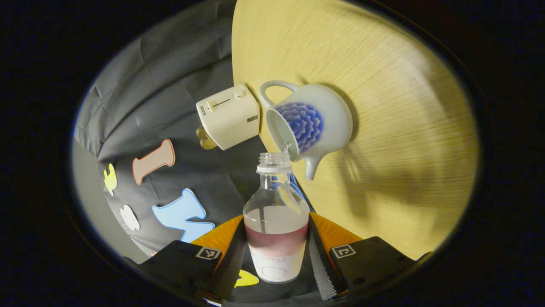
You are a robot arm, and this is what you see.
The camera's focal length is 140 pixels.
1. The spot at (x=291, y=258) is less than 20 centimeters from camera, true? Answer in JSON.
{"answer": true}
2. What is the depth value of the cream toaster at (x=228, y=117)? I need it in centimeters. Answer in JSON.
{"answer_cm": 33.2}
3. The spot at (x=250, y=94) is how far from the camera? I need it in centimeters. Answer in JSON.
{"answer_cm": 34.8}
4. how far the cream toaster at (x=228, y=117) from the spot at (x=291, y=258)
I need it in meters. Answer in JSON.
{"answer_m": 0.355}
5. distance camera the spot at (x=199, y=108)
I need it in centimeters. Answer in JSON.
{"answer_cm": 31.8}
